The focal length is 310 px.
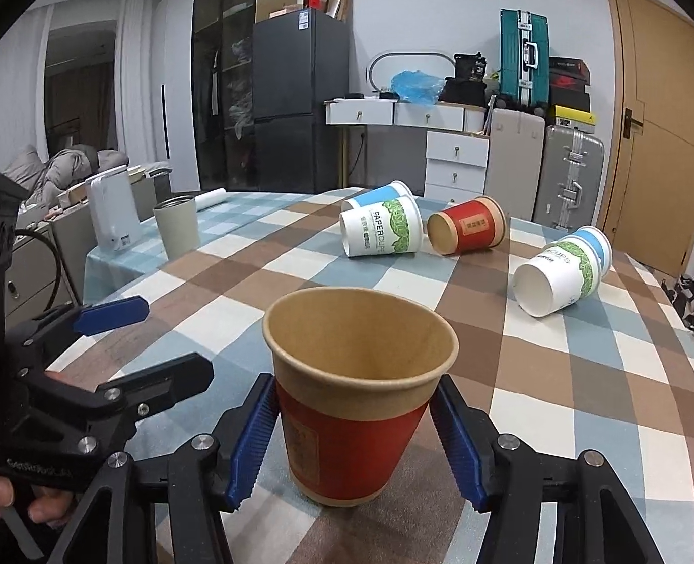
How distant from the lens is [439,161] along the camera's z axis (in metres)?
1.676

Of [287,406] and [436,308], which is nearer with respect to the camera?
[287,406]

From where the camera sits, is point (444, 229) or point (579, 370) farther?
point (444, 229)

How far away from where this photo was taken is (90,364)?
0.689ft

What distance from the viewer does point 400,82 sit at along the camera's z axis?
1.613 metres

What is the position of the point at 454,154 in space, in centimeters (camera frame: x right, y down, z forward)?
(61.2, -74.7, 160.4)

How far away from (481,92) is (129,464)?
2011 mm

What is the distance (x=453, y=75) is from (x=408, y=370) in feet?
7.565

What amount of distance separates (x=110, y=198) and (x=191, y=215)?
370mm

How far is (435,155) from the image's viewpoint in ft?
5.475

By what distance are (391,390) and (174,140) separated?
3978mm

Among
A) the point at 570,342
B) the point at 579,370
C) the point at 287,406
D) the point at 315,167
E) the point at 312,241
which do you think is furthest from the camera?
the point at 315,167

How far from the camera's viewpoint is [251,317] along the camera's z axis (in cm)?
28.0

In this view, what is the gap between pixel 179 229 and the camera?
545 millimetres

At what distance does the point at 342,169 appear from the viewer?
2.392 metres

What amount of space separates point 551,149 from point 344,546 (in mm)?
1830

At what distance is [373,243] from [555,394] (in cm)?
25.7

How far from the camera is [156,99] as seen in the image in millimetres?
2784

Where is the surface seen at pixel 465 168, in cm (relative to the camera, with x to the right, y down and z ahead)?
(67.4, -66.7, 161.2)

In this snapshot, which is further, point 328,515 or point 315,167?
point 315,167

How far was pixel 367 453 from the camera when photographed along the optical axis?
3.86 inches

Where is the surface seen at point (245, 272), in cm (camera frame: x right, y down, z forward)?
(-12.4, -1.2, 36.2)

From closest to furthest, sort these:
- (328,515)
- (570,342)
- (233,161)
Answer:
(328,515) < (570,342) < (233,161)
